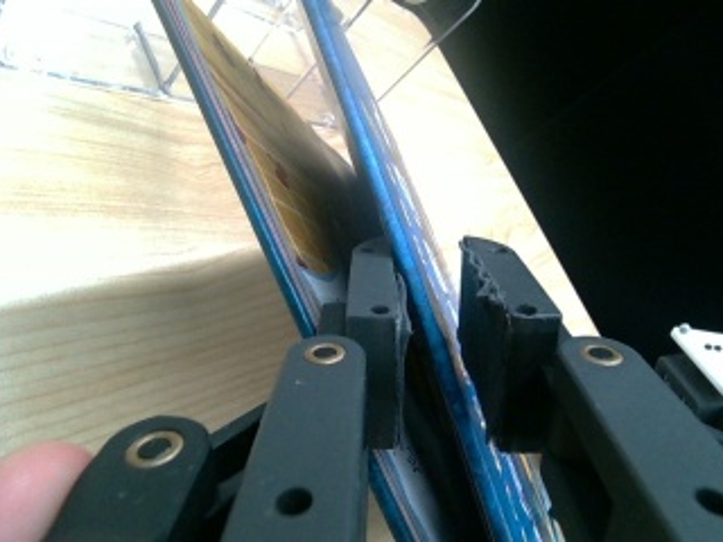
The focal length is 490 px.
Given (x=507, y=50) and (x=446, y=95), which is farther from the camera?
(x=507, y=50)

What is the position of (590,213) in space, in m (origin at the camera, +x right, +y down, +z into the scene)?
(0.594, -0.149, 1.241)

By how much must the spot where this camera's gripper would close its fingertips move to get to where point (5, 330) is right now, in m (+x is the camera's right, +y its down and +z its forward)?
(-0.136, 0.018, 0.060)

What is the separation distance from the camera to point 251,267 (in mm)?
260

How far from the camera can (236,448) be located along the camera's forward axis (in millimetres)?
71

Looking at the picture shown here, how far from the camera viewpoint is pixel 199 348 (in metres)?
0.22

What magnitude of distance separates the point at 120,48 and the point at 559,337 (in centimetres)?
28.2

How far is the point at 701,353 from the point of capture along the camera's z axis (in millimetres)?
287

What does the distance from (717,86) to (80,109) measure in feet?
4.31

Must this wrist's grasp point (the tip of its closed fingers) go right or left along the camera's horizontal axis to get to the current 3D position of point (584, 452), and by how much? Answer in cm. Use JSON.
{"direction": "right", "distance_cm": 1.7}

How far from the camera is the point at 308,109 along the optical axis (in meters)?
0.36

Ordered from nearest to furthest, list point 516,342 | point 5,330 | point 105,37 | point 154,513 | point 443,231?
point 154,513 < point 516,342 < point 5,330 < point 105,37 < point 443,231

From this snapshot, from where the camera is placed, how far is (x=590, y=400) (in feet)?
0.20

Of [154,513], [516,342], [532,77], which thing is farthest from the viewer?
[532,77]

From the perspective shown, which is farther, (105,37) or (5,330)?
(105,37)

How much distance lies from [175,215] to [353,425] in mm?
209

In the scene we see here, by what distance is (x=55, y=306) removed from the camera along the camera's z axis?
0.18m

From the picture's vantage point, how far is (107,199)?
0.22m

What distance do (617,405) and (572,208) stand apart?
1.32 meters

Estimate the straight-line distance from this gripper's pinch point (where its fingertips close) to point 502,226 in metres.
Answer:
0.45

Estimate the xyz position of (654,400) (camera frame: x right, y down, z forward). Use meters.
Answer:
(0.038, 0.017, 0.061)

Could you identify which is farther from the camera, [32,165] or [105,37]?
[105,37]

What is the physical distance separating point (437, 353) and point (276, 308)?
6.63 inches

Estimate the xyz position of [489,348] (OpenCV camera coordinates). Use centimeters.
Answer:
(2.3, 1.4, 8.7)

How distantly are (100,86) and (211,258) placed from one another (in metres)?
0.10

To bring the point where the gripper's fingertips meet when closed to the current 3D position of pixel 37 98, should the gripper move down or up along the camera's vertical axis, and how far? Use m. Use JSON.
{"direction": "up", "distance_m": 0.078}

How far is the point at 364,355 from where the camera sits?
73 mm
